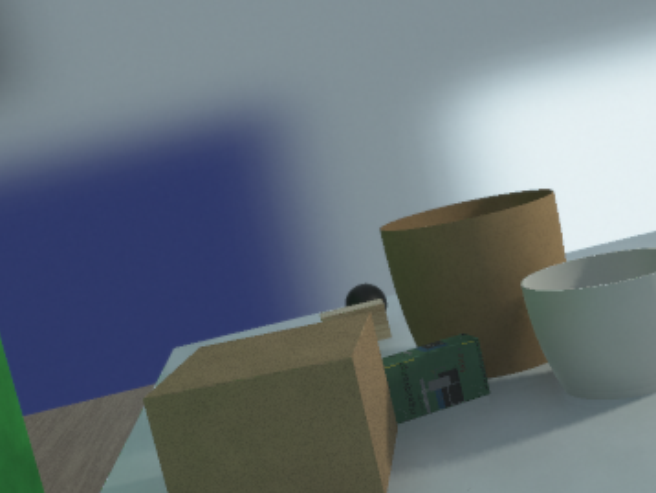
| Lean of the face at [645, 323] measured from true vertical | 7° |
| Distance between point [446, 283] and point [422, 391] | 0.10 m |
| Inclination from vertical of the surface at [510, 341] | 12° |
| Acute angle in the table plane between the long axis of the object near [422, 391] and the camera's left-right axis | 16° |
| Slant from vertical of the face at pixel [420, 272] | 2° |
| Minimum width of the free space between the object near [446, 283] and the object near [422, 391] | 0.01 m |
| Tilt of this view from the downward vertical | 84° |
